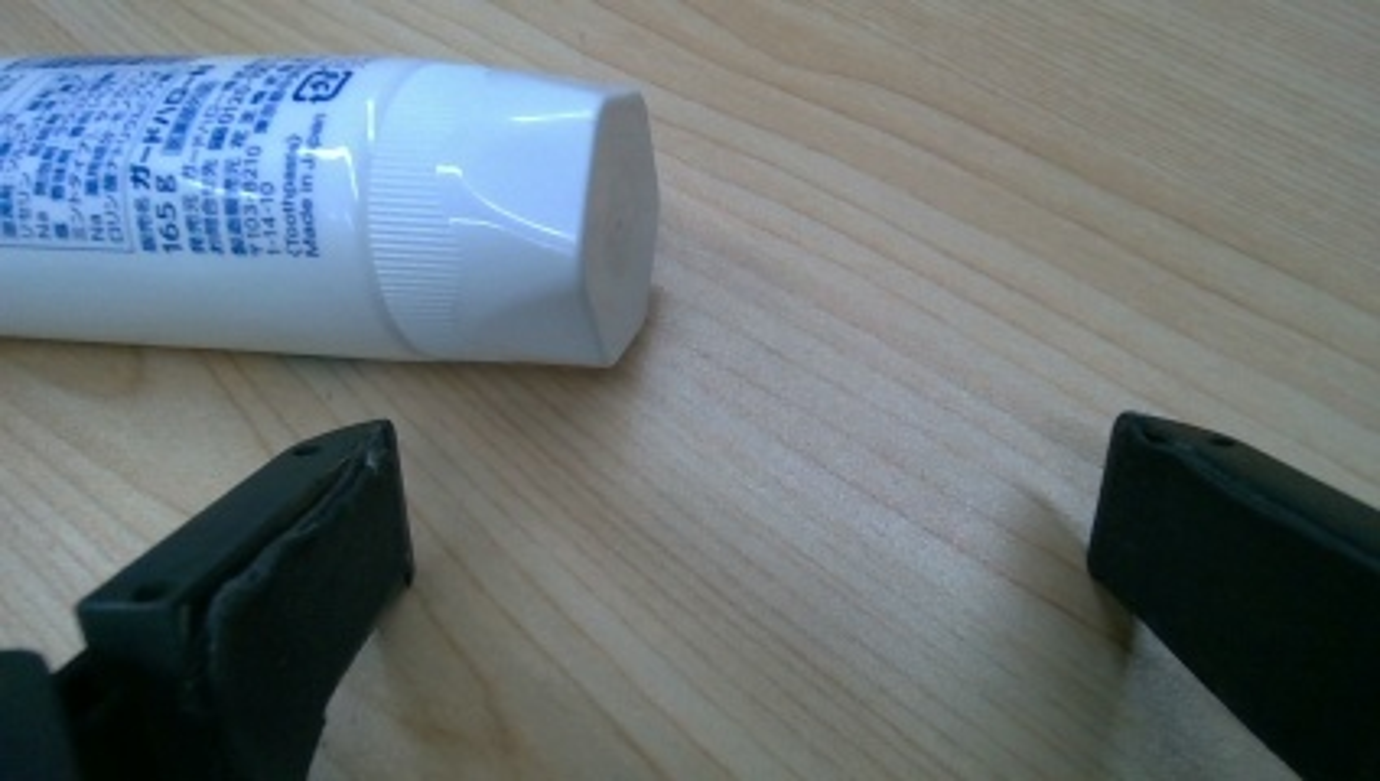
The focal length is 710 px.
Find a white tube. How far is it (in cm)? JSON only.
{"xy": [356, 206], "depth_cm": 8.0}
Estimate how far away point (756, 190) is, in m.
0.129
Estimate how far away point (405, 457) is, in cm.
10.6
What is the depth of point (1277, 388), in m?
0.112
